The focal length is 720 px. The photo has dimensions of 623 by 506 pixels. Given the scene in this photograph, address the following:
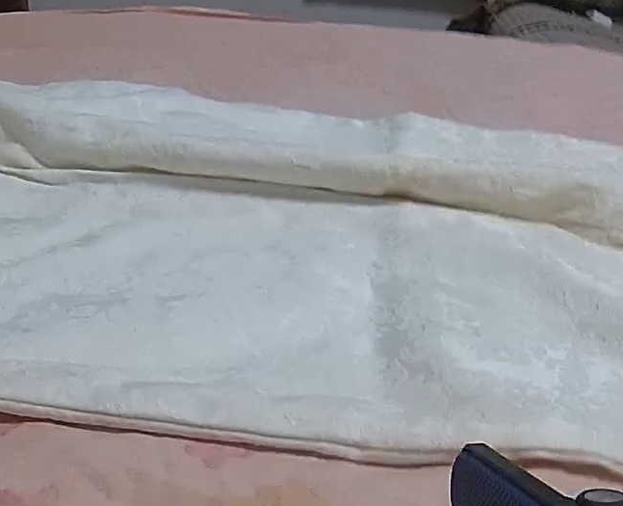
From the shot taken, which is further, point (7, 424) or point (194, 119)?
point (194, 119)

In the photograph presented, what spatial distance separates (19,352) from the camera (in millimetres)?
227

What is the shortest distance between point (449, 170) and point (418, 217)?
0.032m

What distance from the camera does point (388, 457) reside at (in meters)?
0.205

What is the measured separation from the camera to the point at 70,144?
1.187ft

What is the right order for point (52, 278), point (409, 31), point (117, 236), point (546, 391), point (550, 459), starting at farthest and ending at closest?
point (409, 31), point (117, 236), point (52, 278), point (546, 391), point (550, 459)

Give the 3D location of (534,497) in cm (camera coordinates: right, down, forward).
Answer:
(3.6, 3.7, 10.4)

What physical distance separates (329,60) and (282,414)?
51.8cm

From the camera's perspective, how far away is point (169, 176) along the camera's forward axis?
1.201 feet

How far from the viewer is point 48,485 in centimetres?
18.4

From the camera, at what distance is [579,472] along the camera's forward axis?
0.202 metres

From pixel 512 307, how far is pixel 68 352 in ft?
0.554

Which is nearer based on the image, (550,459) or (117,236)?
(550,459)

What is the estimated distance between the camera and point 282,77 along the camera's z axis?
61.8 centimetres

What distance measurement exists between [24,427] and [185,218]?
5.80 inches

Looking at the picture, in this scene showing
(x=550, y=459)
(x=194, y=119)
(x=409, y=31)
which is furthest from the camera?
(x=409, y=31)

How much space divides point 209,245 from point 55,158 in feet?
0.383

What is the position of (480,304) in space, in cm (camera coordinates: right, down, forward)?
(6.8, 2.0, 28.2)

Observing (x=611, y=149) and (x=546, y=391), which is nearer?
(x=546, y=391)

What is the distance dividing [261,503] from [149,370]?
0.064 metres

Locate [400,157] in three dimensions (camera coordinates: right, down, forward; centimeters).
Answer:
(4.5, -4.8, 36.0)

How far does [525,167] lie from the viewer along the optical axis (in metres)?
0.353

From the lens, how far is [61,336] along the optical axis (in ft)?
0.781
